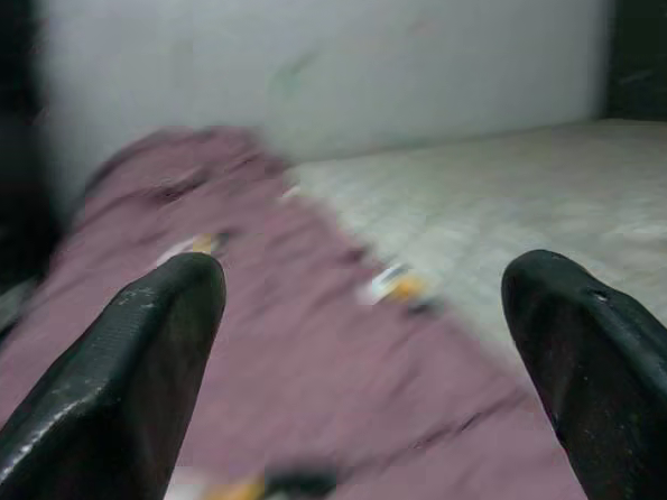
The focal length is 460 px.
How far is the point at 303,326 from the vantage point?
0.428 meters

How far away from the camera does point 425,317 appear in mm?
420

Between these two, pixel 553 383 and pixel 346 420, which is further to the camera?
pixel 346 420

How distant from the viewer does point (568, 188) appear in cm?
83.8

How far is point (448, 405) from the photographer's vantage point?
0.295 metres

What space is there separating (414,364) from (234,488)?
0.154 m

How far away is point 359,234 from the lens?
0.717 metres

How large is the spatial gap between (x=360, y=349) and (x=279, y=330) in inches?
3.48

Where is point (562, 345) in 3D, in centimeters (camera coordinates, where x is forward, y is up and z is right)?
(7.8, -1.7, 4.0)

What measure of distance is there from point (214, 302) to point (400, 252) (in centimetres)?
54.4

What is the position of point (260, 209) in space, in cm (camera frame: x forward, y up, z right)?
(82.6, 7.3, -13.1)

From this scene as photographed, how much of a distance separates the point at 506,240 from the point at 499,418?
398mm

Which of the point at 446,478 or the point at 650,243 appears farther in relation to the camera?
the point at 650,243

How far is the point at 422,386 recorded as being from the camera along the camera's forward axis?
0.318 m

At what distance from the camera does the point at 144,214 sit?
0.854 metres

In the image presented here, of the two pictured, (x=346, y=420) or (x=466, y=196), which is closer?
(x=346, y=420)

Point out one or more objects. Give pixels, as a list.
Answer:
- wall [315,61]

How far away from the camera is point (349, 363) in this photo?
1.177 ft
